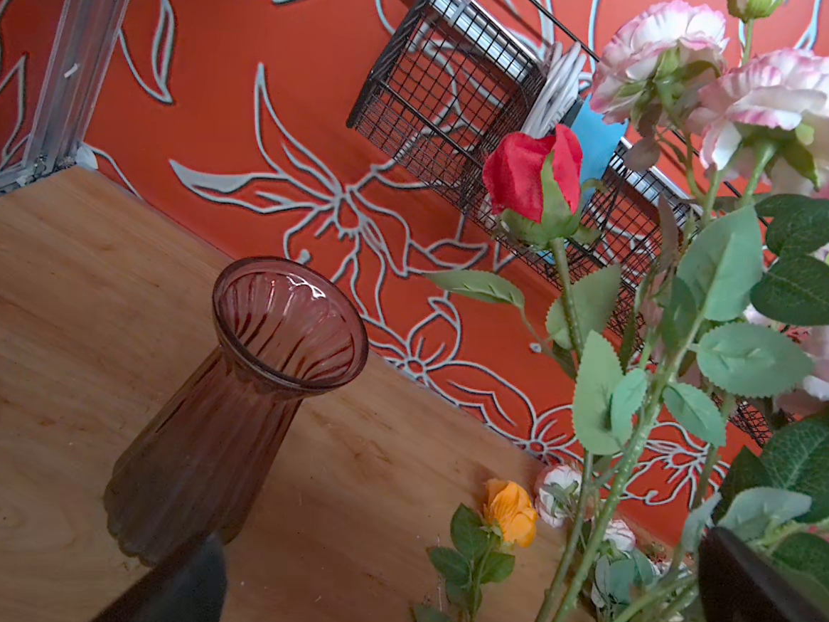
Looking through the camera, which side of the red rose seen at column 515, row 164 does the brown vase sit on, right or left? Left
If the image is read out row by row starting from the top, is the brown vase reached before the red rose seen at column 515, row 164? No
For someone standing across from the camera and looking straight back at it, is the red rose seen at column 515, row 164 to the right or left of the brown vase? Left
